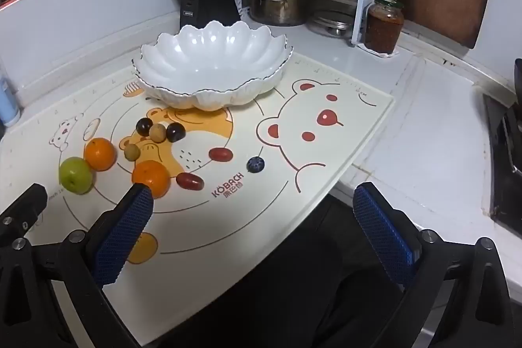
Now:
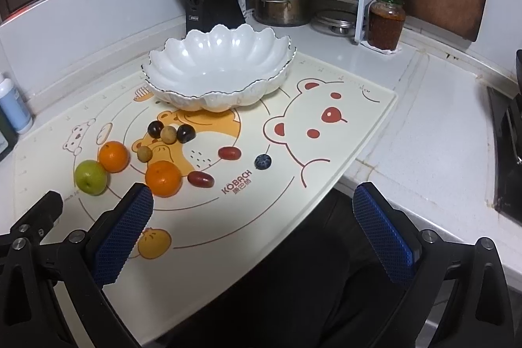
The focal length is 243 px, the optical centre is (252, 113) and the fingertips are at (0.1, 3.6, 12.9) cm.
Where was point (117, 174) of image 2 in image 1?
[102, 172]
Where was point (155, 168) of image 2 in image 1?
[143, 167]
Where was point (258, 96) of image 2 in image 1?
[252, 95]
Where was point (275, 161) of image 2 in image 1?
[268, 164]
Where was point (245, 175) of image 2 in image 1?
[236, 178]
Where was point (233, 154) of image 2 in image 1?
[224, 155]
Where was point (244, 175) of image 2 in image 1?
[236, 178]
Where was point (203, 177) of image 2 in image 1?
[192, 179]
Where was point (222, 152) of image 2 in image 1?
[213, 153]
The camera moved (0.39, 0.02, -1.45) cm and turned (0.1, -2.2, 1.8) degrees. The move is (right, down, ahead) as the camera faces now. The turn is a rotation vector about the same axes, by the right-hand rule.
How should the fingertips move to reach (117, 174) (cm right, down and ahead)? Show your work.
Same point in image 1: (102, 172)
Lens distortion: too large to triangulate
Depth ≈ 30.5 cm
Right of the camera ≈ -19.6 cm
Down from the camera ≈ 8.8 cm
Offset = (right, down, depth) - fingertips = (-19.6, 8.8, 30.5) - (0.1, 3.6, 12.9) = (-19.7, 5.2, 17.6) cm
Between the fingers? no
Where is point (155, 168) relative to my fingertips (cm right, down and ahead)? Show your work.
Same point in image 1: (143, 167)
Lens distortion: too large to triangulate
Depth ≈ 26.9 cm
Right of the camera ≈ -11.6 cm
Down from the camera ≈ 6.5 cm
Offset = (right, down, depth) - fingertips = (-11.6, 6.5, 26.9) - (0.1, 3.6, 12.9) = (-11.7, 2.9, 14.0) cm
Between the fingers? no
